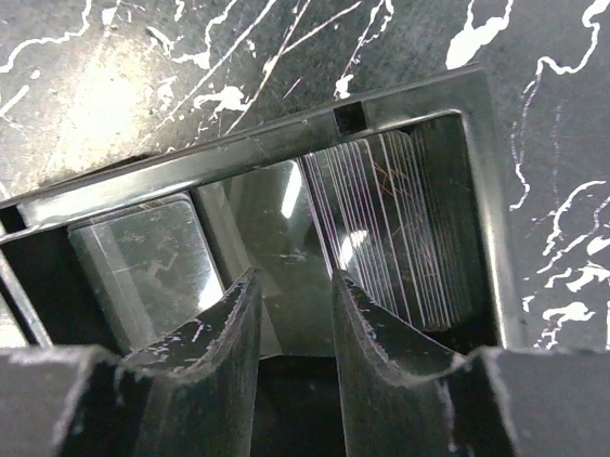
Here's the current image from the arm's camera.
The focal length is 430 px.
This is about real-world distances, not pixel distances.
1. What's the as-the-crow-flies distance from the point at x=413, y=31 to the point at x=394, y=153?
approximately 49 mm
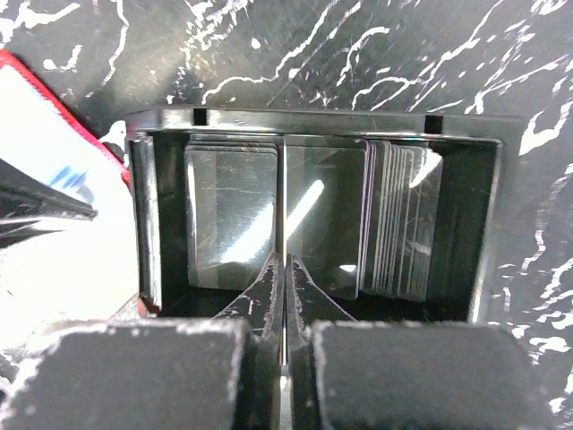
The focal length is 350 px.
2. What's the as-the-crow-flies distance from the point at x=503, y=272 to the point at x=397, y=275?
approximately 78 mm
